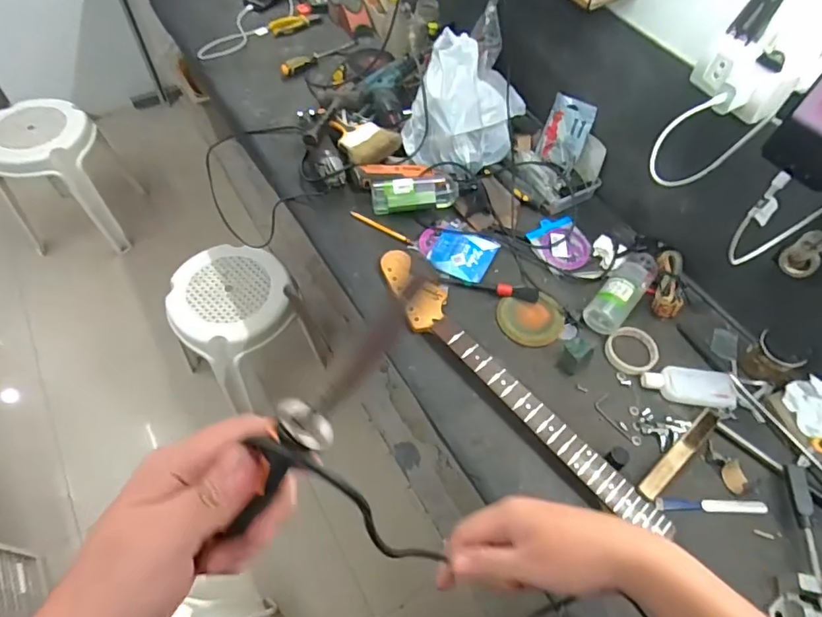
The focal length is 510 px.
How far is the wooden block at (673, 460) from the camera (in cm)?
79.1
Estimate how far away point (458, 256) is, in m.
1.013
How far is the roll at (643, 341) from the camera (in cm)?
90.9
